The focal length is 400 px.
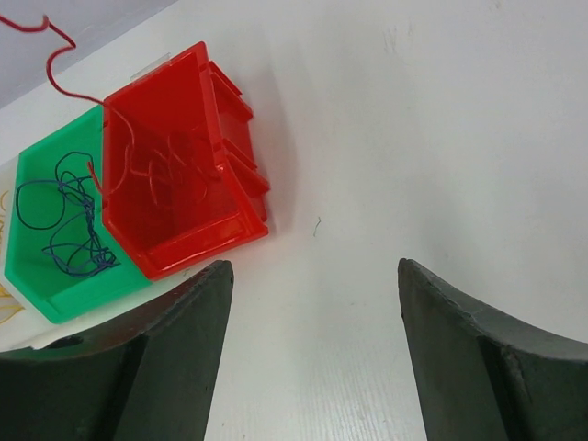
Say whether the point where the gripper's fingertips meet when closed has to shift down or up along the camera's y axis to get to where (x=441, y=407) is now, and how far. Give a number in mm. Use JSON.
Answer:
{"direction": "down", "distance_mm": 29}

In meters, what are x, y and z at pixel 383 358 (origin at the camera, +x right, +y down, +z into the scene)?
(0.062, 0.096, 0.270)

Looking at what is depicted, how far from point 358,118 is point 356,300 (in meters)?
0.16

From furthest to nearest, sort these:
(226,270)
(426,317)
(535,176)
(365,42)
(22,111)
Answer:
(22,111) > (365,42) > (535,176) > (226,270) > (426,317)

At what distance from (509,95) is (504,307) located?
0.527ft

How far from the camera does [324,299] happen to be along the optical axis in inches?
12.01

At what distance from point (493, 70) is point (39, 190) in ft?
1.47

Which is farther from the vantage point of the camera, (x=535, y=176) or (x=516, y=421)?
(x=535, y=176)

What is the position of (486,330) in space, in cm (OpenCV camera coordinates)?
(3.9, 2.2, 7.8)

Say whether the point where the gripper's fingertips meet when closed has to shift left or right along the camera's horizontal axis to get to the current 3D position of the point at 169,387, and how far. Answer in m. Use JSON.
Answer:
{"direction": "left", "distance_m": 0.034}

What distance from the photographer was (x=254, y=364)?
31.4 centimetres

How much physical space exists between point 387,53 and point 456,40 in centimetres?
6.0

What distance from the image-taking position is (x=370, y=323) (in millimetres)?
282

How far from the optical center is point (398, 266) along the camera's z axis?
287mm

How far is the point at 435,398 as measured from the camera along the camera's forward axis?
100mm

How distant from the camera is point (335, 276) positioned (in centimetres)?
30.8

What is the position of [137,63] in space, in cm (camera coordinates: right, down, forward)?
(-20.8, -20.9, 54.1)

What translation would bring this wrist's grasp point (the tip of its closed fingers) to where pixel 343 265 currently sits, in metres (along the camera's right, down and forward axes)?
(0.031, 0.018, 0.158)

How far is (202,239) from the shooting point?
0.33 m

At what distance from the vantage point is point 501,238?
0.26 metres

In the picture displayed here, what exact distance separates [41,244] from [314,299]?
282 mm

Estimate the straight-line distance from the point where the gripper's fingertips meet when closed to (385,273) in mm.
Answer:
155

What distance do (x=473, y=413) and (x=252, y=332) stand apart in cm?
26.4

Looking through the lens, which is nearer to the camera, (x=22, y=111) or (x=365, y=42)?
(x=365, y=42)

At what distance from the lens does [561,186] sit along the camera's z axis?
0.834 ft

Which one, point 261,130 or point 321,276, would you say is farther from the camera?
point 261,130

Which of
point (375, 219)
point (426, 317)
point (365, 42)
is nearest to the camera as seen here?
point (426, 317)
